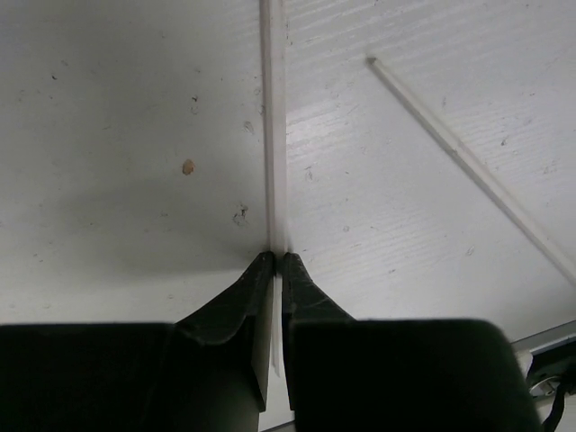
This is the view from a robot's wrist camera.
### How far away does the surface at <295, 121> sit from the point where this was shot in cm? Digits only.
12

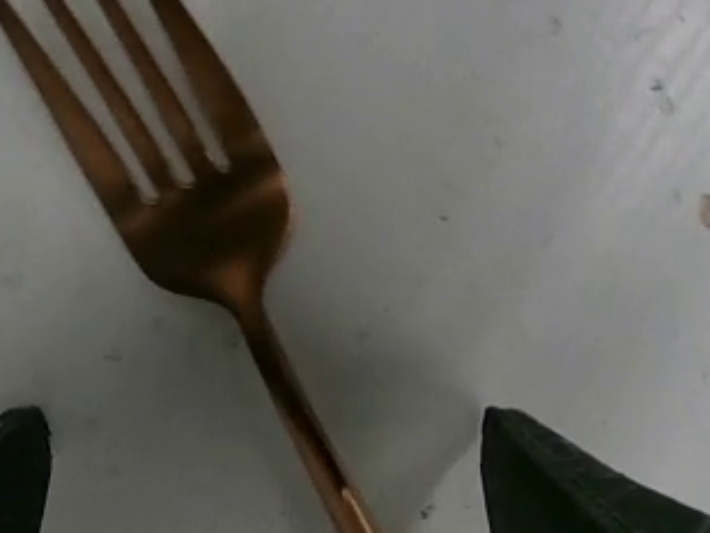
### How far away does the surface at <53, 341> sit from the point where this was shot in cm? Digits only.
14

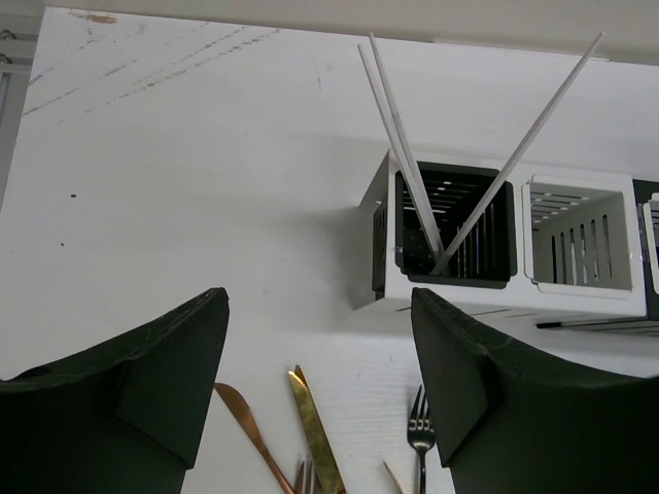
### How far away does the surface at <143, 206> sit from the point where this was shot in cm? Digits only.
39

